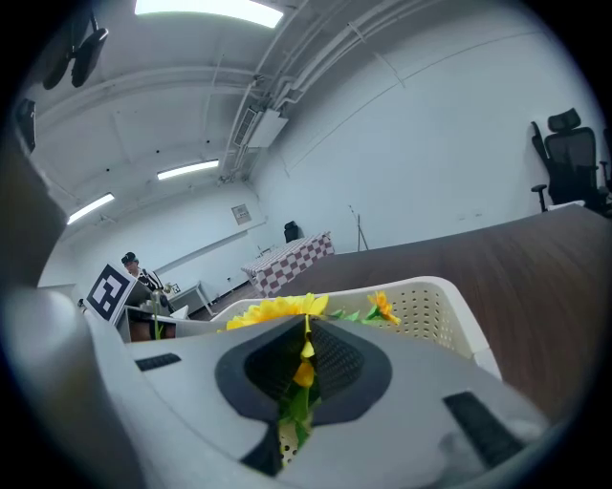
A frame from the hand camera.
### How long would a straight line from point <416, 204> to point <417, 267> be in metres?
1.67m

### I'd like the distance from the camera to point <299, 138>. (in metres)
2.27m

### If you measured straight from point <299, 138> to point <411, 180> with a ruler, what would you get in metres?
1.98m

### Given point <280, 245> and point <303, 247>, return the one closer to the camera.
Point <303, 247>

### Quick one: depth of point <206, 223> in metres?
3.21m

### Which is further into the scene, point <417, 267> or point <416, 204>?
Point <416, 204>

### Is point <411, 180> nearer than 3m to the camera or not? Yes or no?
Yes

